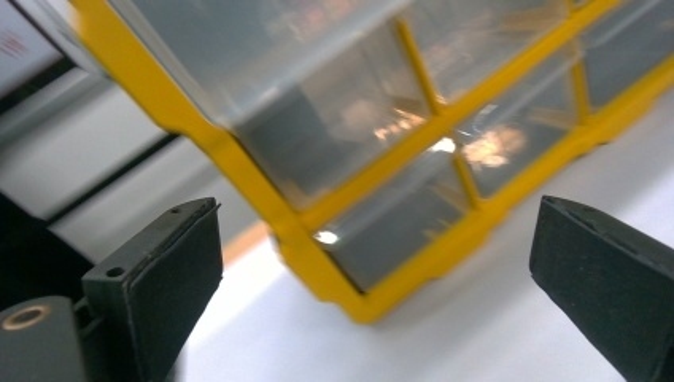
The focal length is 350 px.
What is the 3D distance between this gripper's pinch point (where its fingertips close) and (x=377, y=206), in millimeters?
125

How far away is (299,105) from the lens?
0.666 ft

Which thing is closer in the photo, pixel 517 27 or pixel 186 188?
pixel 517 27

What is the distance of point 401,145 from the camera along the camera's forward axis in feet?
0.769

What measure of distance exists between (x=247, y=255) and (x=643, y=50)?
0.467m

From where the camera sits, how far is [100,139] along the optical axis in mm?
1247

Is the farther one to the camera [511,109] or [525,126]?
[525,126]

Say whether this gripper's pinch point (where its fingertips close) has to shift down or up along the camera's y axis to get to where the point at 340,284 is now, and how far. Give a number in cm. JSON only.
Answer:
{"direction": "down", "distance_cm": 6.0}

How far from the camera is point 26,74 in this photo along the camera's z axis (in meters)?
1.094

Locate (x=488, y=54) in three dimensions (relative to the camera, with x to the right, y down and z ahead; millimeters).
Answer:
(104, -94, 237)

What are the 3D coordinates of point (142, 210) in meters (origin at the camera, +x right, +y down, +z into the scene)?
(-0.791, 0.079, 1.389)

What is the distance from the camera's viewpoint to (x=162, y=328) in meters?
0.067

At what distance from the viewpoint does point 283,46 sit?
0.595 ft

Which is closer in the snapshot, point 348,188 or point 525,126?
point 348,188

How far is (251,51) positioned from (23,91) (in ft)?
4.564

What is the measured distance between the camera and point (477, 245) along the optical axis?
28.5 cm

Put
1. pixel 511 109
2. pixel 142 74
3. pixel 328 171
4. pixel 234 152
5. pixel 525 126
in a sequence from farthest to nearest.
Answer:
pixel 525 126, pixel 511 109, pixel 328 171, pixel 234 152, pixel 142 74

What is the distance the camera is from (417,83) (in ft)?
0.739

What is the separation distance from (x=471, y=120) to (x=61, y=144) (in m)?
1.453

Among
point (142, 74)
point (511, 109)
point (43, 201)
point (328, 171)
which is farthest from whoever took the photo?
point (43, 201)

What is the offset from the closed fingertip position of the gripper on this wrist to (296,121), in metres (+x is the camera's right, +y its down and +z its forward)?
(-0.034, -0.049, 0.092)

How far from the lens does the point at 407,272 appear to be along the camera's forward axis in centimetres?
27.6

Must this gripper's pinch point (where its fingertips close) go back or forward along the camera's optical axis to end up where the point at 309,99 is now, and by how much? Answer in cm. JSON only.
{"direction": "forward", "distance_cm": 9.0}

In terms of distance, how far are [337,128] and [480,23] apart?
0.389 feet

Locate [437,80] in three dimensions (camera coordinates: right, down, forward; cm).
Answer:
(6.7, -7.4, 22.9)

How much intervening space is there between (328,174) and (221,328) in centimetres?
25.2

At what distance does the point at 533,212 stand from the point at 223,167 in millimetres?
249
